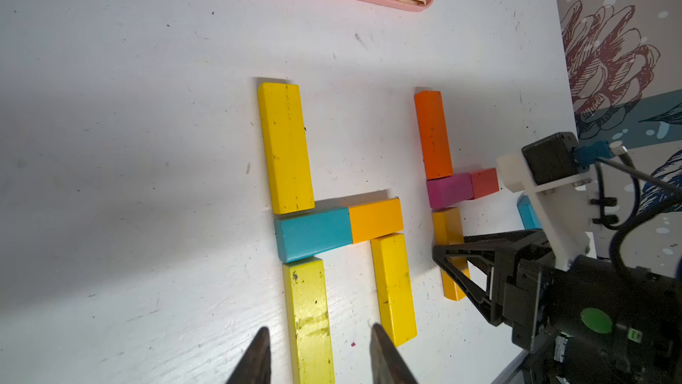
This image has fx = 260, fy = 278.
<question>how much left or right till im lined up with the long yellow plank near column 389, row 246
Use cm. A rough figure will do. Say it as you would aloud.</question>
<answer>right by six centimetres</answer>
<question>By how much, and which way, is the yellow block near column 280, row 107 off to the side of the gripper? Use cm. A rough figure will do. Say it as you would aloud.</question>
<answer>left by three centimetres</answer>
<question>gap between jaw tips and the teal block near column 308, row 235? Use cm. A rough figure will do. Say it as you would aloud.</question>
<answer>ten centimetres</answer>
